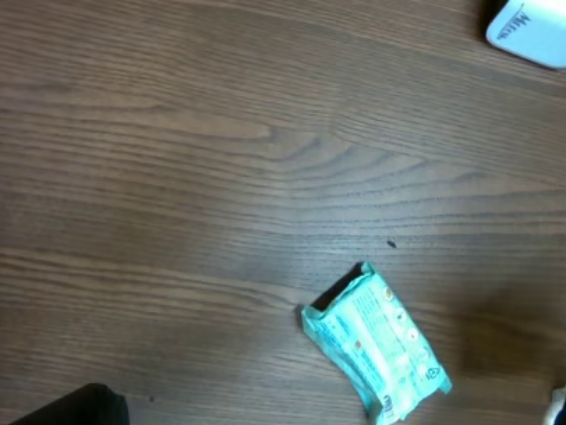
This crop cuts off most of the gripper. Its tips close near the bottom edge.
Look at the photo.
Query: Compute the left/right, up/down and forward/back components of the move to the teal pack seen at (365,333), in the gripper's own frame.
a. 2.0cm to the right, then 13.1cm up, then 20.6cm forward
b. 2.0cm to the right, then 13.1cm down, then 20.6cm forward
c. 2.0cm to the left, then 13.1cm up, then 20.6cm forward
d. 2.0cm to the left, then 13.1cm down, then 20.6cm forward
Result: b
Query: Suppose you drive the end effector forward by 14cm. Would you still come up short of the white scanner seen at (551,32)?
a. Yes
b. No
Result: a
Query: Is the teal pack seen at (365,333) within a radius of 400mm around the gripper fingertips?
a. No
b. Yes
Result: b
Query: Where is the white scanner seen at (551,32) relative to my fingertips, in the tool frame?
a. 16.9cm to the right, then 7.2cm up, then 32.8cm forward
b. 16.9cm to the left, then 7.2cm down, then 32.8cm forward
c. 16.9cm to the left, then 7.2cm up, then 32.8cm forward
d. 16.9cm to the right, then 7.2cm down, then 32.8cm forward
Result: a
